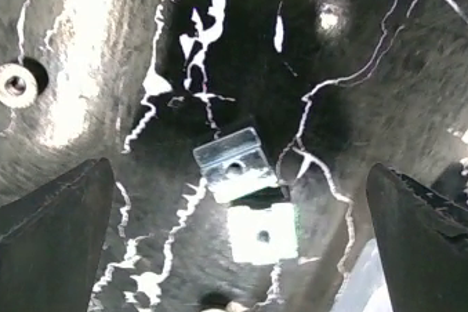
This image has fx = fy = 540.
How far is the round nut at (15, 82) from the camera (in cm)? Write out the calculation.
True span ≈ 1.4 cm
Endpoints: (15, 64), (15, 108)
Span in pixels = 108 − 64 = 44 px
Distance from the camera = focal length × true span / span in pixels = 540 × 1.4 / 44 = 17.2 cm
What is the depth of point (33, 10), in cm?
15.5
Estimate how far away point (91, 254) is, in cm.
13.3
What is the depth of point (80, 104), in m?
0.163
